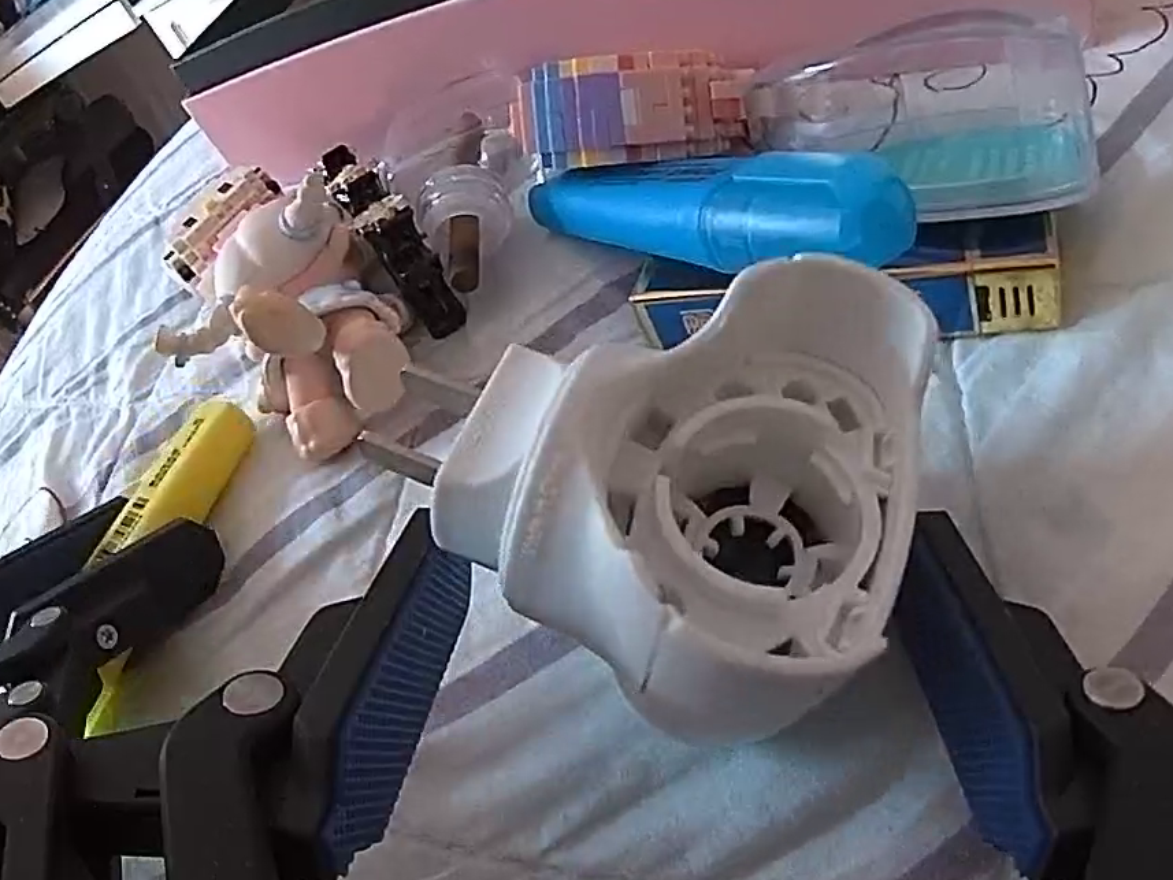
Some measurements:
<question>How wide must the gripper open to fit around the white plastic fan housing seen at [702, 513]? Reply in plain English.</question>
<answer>For the white plastic fan housing seen at [702, 513], the width is 54mm.</answer>
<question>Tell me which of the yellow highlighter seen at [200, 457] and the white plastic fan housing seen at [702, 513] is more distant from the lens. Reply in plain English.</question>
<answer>Of the yellow highlighter seen at [200, 457] and the white plastic fan housing seen at [702, 513], the camera is farther from the yellow highlighter.</answer>
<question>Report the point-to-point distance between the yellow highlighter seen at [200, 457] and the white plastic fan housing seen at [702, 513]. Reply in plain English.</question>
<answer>The straight-line distance between the yellow highlighter seen at [200, 457] and the white plastic fan housing seen at [702, 513] is 137mm.</answer>
